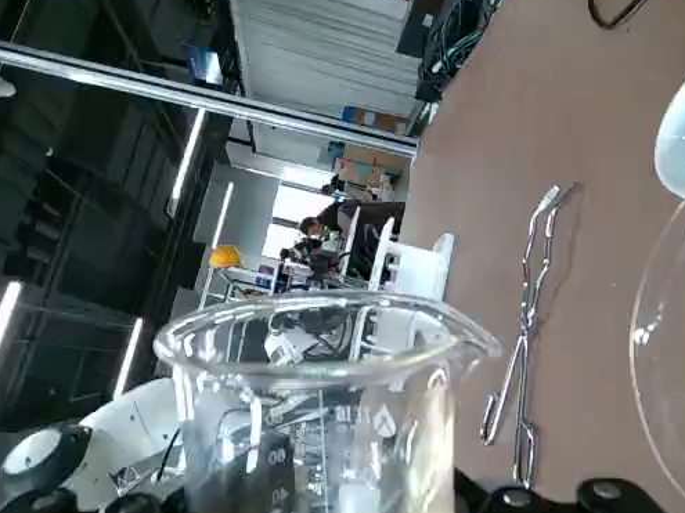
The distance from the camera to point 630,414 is 27.7 centimeters.
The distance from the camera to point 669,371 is 25.1 centimeters.
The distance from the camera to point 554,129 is 47.2 centimeters.
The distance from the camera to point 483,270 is 58.4 centimeters.
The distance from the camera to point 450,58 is 100.0 centimeters.
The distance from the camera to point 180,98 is 131.4 centimeters.
